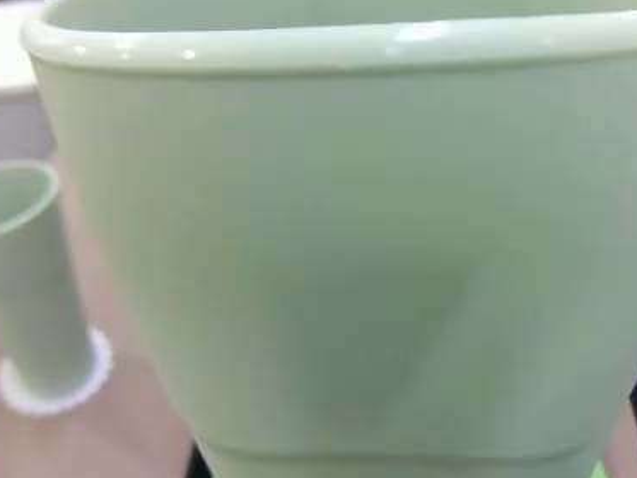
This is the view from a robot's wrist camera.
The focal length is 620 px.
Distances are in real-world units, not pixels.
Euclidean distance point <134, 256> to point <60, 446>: 39.7 cm.
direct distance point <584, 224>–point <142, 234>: 4.7 cm.
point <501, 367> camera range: 6.7 cm.
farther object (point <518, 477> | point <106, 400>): Point <106, 400>.
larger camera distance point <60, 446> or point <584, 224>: Point <60, 446>.
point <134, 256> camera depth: 6.9 cm.
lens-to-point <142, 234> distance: 6.6 cm.
